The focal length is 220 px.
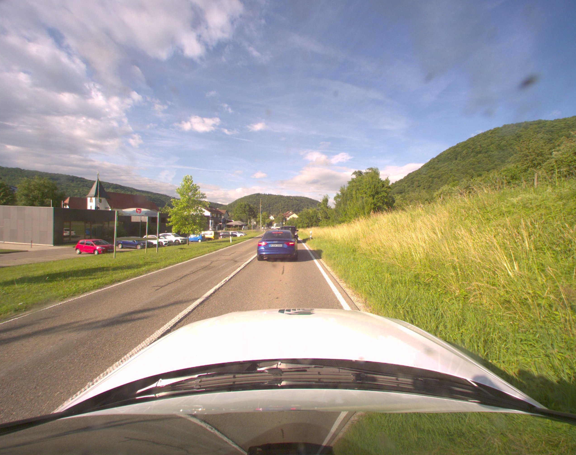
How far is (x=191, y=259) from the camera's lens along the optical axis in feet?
36.6

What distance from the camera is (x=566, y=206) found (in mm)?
5388

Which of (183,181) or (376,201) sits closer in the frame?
(183,181)

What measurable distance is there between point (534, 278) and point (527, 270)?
35.5 inches

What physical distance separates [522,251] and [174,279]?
27.8 feet

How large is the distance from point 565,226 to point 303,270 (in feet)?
21.2

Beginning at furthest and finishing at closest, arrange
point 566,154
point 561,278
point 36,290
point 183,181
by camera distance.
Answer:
1. point 566,154
2. point 183,181
3. point 36,290
4. point 561,278

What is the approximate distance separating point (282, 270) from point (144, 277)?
168 inches

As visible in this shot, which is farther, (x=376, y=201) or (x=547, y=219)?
(x=376, y=201)

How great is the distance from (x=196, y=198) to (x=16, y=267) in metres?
14.0

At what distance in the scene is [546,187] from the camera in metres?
7.17

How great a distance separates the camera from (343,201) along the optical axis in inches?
1117

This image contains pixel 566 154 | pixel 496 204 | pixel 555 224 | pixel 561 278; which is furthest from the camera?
pixel 566 154

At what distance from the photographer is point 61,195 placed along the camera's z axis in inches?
2449

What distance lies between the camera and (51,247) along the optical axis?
93.3ft

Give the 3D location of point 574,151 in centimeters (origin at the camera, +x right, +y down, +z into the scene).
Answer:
(3549, -928, 2611)

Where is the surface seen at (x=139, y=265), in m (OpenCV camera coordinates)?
(-7.35, 1.85, 11.04)

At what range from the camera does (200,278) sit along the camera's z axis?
6.70 metres

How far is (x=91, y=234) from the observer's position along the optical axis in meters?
33.9

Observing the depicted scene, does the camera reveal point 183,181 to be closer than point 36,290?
No

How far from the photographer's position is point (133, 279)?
6606 mm

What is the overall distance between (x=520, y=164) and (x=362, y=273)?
167ft

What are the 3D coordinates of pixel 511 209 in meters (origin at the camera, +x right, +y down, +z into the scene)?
(7.08, -0.55, 6.75)
